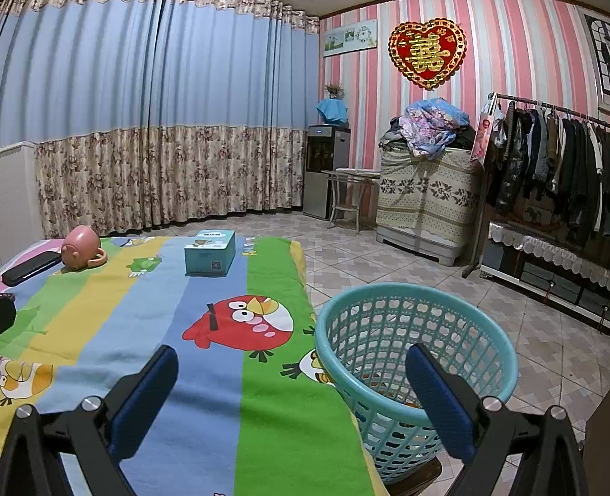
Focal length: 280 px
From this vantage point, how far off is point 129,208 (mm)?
It's about 2083 mm away.
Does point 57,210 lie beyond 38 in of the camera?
Yes
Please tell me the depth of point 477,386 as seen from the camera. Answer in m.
It's 0.29 m away.
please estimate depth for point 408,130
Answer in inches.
73 in from the camera.
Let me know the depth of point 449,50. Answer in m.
The camera is 1.80 m from point 449,50.
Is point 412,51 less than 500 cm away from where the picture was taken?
Yes
